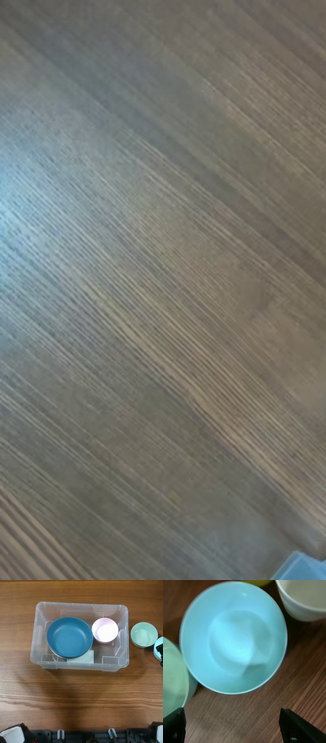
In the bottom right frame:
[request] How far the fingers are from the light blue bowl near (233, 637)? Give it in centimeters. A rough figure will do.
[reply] around 13 centimeters
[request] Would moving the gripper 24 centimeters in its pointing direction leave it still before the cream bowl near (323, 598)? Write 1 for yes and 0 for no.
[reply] 0
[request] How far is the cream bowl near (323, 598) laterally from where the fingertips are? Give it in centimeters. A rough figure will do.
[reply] right: 10 centimeters
